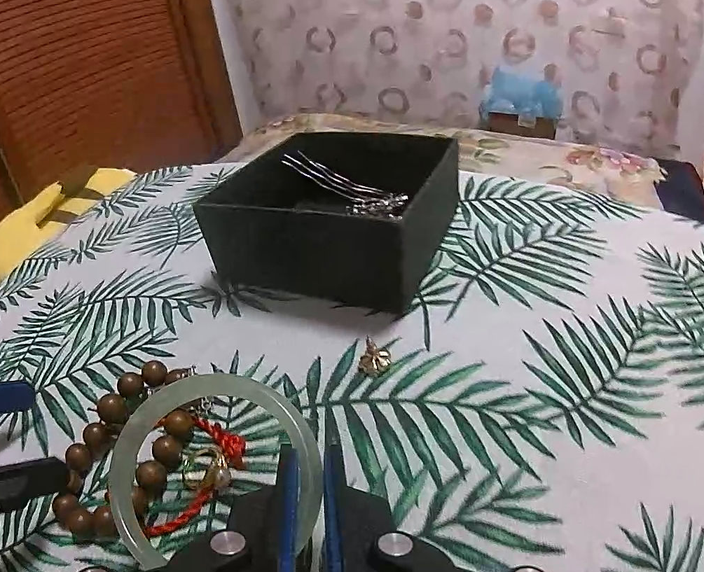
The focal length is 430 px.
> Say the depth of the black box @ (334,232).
~21.1 cm
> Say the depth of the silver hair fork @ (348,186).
~32.9 cm
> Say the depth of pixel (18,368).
~23.1 cm
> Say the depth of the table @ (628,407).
~16.4 cm
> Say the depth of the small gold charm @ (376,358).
~20.1 cm
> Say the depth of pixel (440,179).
~24.4 cm
